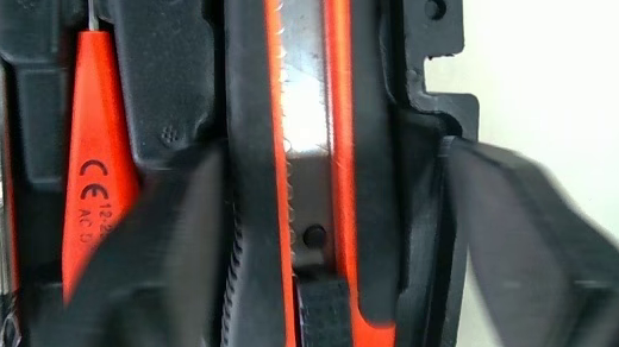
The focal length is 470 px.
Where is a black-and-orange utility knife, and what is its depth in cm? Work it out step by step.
Location: (317, 241)
Edges: (228, 119), (389, 121)
Size in pixels = sqrt((389 - 228)^2 + (121 - 119)^2) = 161 px
Actual size: about 3.3 cm
Distance from the camera = focal length * actual size / size in pixels = 470 * 3.3 / 161 = 9.6 cm
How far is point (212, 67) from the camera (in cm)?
9.4
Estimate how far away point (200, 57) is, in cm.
9.4
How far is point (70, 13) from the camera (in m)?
0.091
